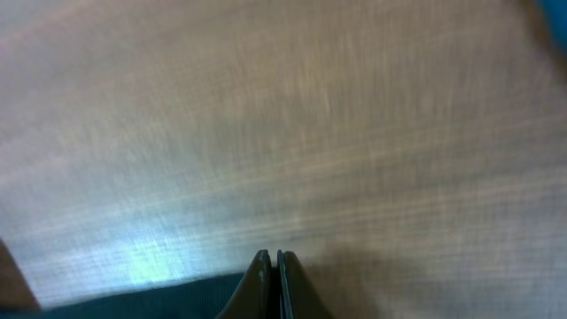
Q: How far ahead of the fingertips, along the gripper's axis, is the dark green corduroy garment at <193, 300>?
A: roughly 1.6 centimeters
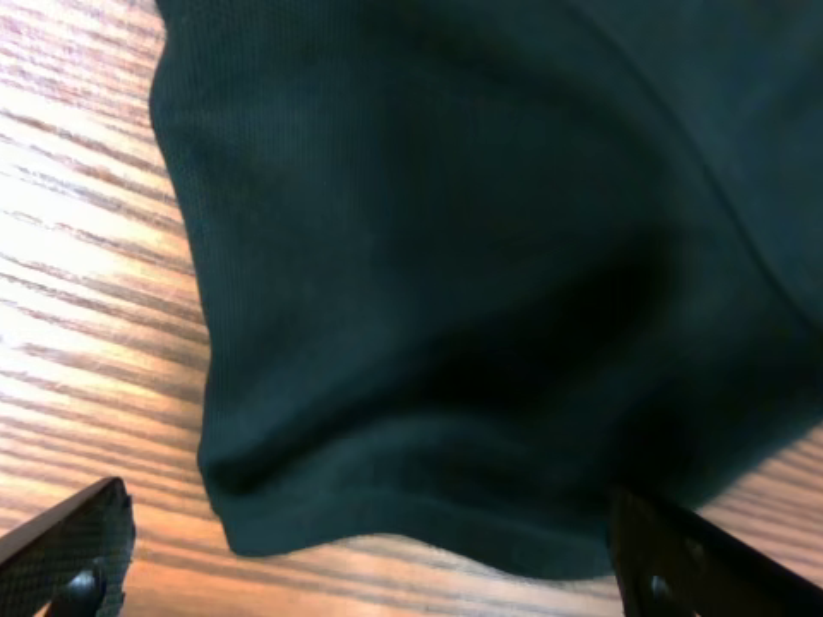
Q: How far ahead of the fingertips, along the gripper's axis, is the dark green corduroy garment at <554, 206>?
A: roughly 5.1 centimeters
